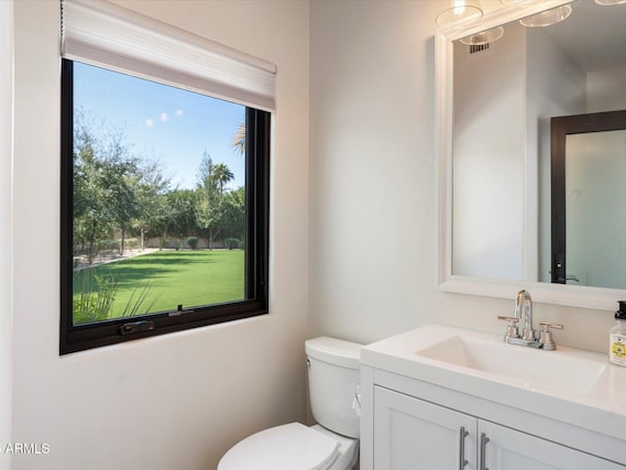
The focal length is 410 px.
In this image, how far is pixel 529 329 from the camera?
49.3 inches

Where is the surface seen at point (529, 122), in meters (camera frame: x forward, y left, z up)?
(1.33, -0.71, 0.37)

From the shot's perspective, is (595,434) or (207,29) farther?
(207,29)

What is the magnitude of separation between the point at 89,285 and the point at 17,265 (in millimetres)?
283

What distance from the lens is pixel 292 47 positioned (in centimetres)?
197

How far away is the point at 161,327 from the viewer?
5.17 feet

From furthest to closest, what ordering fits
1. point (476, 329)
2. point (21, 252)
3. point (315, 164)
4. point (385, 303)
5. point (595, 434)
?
point (315, 164)
point (385, 303)
point (476, 329)
point (21, 252)
point (595, 434)

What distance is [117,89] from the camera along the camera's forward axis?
1.50 meters

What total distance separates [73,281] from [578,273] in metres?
1.62

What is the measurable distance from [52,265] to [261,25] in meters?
1.30

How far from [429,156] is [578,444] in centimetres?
104

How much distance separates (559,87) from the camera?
1258 mm

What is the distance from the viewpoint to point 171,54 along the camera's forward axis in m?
1.51

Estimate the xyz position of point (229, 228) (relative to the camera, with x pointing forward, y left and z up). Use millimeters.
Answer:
(1860, 377, 30)

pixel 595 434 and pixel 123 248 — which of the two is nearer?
pixel 595 434

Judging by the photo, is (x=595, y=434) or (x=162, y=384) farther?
(x=162, y=384)

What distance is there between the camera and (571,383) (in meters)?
1.12

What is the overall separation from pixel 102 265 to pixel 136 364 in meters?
0.37

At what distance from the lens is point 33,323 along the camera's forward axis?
47.8 inches

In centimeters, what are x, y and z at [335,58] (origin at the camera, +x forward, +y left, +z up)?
(192, -10, 83)

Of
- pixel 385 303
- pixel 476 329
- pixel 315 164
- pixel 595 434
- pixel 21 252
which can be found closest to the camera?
pixel 595 434

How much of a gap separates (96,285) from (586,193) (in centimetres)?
163

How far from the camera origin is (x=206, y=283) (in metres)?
1.78
